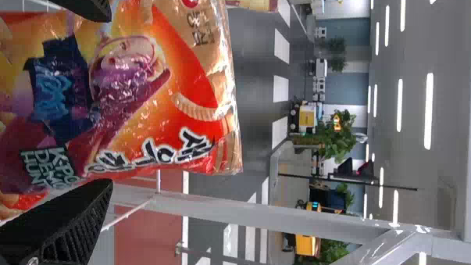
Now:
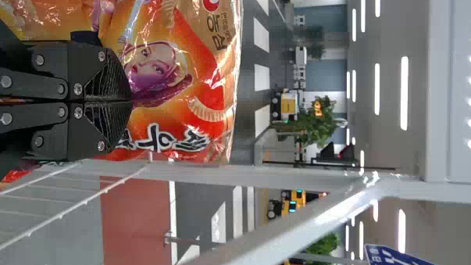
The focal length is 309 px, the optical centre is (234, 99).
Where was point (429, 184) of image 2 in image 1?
[467, 244]
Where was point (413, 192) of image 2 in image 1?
[448, 251]
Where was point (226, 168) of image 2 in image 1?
[238, 205]
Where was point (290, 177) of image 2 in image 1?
[307, 220]
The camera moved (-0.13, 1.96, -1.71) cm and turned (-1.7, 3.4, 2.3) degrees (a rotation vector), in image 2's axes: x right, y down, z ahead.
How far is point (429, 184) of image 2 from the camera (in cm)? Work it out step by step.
Same point in image 1: (467, 244)
Lens distortion: small
Corrected for the turn = (467, 244) rotated by (1.7, -3.4, -2.3) degrees = (442, 219)
Disparity in y = 219 - 184 = 35 px
Pixels from centre = 219 - 99 = 120 px
Depth = (focal length * move down - pixels from centre * move ahead) / disparity = (309 * 1.96 - 120 * (-1.71)) / 35 = (605.64 - (-205.2)) / 35 = 810.84 / 35 = 23.2 cm
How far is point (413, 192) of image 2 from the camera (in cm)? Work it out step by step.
Same point in image 1: (448, 251)
Lens distortion: small
Corrected for the turn = (448, 251) rotated by (1.7, -3.4, -2.3) degrees = (425, 226)
Disparity in y = 226 - 192 = 34 px
Pixels from centre = 226 - 99 = 127 px
Depth = (focal length * move down - pixels from centre * move ahead) / disparity = (309 * 1.96 - 127 * (-1.71)) / 34 = (605.64 - (-217.17)) / 34 = 822.81 / 34 = 24.2 cm
